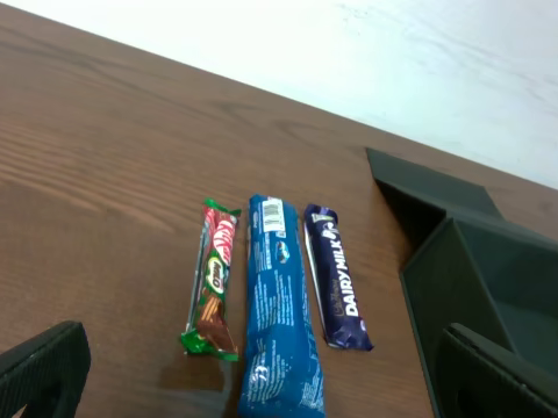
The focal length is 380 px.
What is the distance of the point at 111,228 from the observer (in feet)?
0.968

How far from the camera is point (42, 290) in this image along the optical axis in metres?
0.238

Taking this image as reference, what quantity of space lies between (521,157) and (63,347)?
29.98 inches

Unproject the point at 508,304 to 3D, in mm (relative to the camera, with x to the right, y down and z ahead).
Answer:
(232, 97, 393)

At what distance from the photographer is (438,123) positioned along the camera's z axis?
25.05 inches

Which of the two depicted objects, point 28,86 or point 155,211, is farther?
point 28,86

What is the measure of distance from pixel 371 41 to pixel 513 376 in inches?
22.51

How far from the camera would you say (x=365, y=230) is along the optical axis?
410 millimetres

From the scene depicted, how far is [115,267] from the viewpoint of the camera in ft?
0.885

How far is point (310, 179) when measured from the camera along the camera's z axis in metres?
0.449

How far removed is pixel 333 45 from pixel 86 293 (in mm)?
484

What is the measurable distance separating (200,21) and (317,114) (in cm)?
22.2

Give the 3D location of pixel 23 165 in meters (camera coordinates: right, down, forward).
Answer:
(-0.220, -0.038, 0.312)

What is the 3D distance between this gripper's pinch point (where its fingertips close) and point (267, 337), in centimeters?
14.1

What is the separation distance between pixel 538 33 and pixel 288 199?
45.4 centimetres

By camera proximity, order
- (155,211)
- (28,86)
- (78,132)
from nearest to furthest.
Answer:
1. (155,211)
2. (78,132)
3. (28,86)

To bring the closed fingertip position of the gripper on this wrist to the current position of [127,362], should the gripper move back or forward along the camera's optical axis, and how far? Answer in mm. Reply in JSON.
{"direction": "forward", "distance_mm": 129}

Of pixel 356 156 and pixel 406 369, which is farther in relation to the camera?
pixel 356 156

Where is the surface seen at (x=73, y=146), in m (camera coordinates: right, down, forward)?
(-0.196, -0.059, 0.349)

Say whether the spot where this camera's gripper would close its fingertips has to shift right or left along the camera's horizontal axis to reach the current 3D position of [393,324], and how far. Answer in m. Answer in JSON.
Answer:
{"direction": "right", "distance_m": 0.103}

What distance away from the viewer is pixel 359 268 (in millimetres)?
362

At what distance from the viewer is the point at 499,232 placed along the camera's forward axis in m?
0.342

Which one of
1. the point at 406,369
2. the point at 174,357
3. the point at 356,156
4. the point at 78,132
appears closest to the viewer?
the point at 174,357

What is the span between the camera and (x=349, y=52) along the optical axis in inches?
22.50

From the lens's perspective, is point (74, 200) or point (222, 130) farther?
point (222, 130)

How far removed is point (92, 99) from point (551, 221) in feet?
2.185

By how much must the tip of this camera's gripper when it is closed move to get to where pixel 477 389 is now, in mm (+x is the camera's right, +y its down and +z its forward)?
(47, 4, -15)
